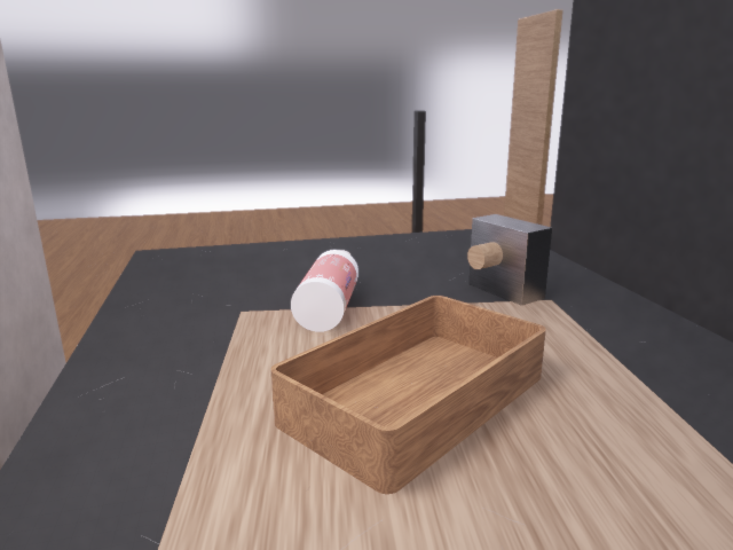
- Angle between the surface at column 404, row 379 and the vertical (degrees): 90 deg
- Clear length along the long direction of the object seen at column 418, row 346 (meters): 0.24 m
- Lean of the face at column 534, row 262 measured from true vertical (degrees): 0 deg
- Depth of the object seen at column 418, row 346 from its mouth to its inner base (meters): 0.05 m
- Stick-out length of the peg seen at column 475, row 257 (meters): 0.03 m
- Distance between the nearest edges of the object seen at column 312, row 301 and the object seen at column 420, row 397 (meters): 0.09 m
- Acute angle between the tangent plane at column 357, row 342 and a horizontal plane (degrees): 90 deg
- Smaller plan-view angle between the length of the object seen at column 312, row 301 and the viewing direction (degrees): 7 deg
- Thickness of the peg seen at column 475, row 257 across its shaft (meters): 0.03 m
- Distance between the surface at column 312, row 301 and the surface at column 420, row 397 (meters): 0.20 m
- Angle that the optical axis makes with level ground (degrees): 19 deg
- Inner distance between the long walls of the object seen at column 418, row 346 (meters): 0.13 m
